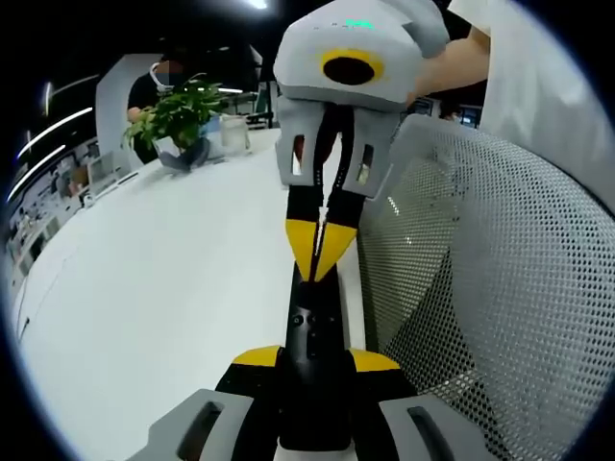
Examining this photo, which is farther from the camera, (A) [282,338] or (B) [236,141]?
(B) [236,141]

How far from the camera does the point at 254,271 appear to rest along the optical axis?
187 mm

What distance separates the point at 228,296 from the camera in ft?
0.532

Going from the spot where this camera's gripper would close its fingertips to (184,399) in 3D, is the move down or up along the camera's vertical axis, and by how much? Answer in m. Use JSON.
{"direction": "down", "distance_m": 0.051}

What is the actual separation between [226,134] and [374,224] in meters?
0.553

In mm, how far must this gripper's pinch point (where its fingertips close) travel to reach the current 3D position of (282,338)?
29

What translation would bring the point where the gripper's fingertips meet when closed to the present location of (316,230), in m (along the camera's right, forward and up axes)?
(0.001, 0.011, 0.063)

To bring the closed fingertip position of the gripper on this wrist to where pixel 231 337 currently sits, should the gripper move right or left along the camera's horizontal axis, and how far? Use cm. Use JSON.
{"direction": "left", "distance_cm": 6.3}

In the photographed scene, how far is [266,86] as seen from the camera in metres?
1.277

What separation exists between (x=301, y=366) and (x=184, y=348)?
0.317ft

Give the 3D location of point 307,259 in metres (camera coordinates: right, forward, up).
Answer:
(-0.007, 0.139, -0.007)

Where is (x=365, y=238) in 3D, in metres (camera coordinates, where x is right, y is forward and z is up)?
(0.062, 0.264, 0.015)

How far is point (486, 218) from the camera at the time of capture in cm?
11.9

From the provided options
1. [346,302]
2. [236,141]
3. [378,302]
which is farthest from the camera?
[236,141]

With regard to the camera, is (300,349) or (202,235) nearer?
(300,349)

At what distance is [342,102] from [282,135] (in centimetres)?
4.3

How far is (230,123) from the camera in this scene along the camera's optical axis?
49.6 centimetres

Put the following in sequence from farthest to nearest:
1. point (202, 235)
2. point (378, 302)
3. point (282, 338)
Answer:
point (202, 235)
point (378, 302)
point (282, 338)

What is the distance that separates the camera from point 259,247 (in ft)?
0.704

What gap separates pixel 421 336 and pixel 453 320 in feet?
0.105

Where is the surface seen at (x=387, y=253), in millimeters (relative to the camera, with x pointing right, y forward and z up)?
(78, 221, -4)

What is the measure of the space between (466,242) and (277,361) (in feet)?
0.531

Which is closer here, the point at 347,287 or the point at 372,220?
the point at 347,287

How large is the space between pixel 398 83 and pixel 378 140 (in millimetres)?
41

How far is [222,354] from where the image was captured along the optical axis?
12.0cm

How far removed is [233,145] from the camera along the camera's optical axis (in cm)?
54.8

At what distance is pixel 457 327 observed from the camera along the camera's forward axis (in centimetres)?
12.3
